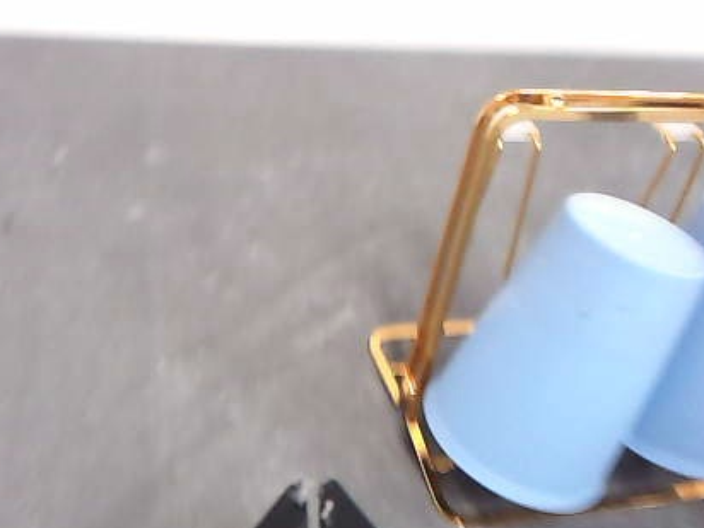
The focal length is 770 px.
Measured in 3D, the distance from point column 291, row 212 to point column 264, row 443 is 20.6 centimeters.
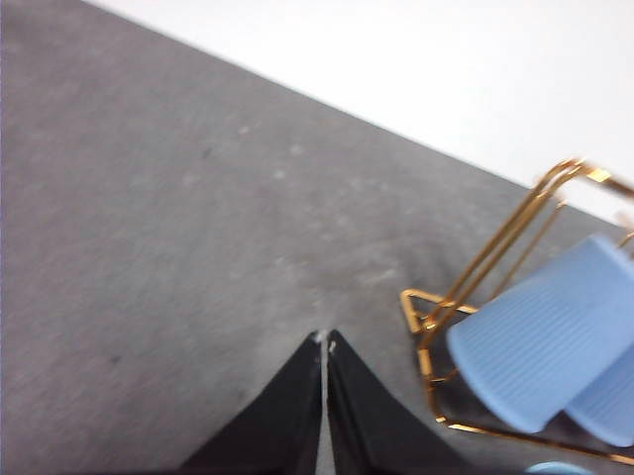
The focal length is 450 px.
Measured in 3D, the distance from point column 361, row 74 to point column 389, row 325 is 46.0 centimeters.
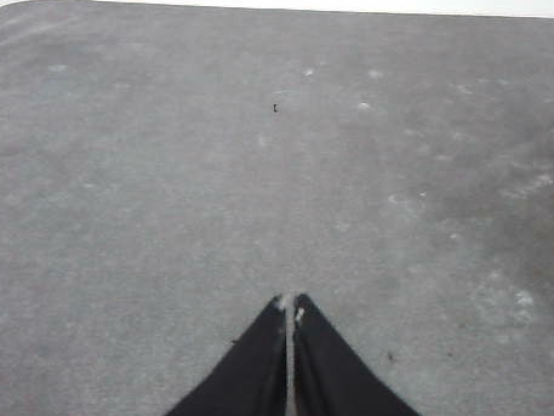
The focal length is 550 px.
Measured in 3D, the distance from point column 323, row 224 to point column 87, row 119 is 23.1 centimeters.
